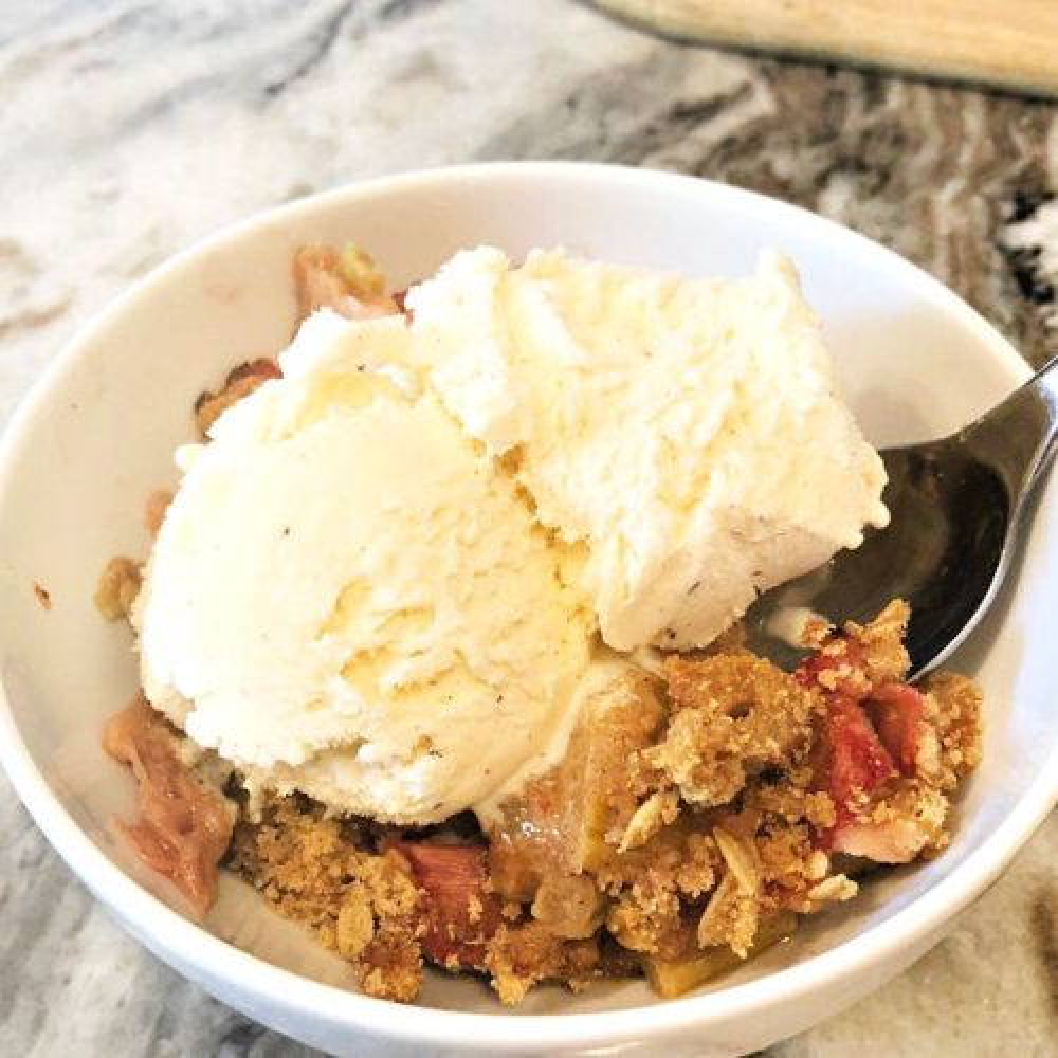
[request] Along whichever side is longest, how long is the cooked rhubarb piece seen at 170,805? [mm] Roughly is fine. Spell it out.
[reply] Twenty-nine millimetres
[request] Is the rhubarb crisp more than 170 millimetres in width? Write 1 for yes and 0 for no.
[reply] 0
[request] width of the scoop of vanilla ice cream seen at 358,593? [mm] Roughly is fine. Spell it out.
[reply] Sixty millimetres
